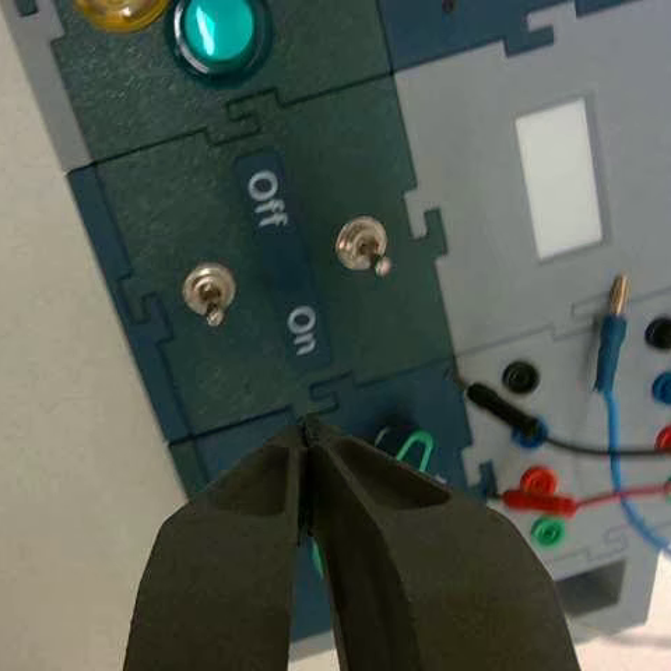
**Where along the depth axis is the top switch at column 362, row 250, counting from the camera, in mm? Roughly is fine. Spell it out.**
two hundred millimetres

**For a two-finger grasp, how wide is the top switch at column 362, row 250, in mm? Roughly is fine. Spell it out.**
seventeen millimetres

